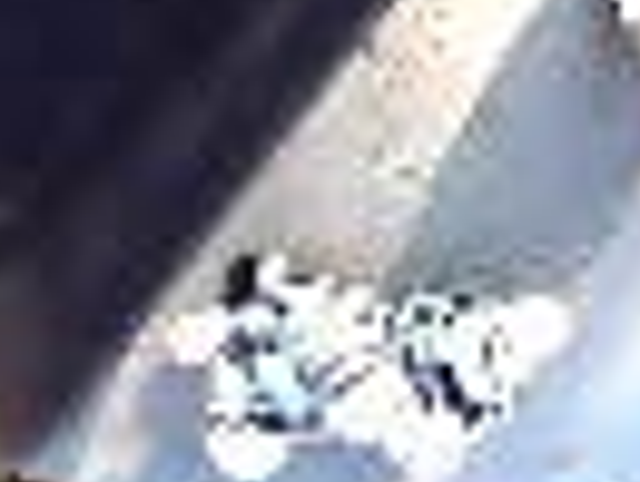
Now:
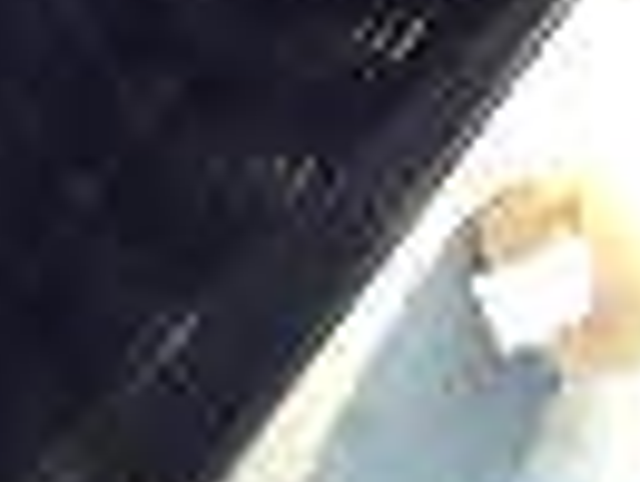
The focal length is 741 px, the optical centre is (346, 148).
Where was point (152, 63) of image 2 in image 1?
out of view
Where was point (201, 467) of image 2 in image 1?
out of view
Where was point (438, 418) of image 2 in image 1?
[563, 125]
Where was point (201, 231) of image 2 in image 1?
out of view
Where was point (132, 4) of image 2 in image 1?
out of view
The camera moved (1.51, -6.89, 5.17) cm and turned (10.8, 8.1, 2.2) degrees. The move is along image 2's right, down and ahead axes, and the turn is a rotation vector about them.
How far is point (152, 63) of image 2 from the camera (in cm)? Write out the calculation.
Match in image 1: out of view, so can't triangulate
Depth by eye: about 23.9 cm
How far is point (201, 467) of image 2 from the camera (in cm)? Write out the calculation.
Match in image 1: out of view, so can't triangulate
Depth by eye: about 12.2 cm
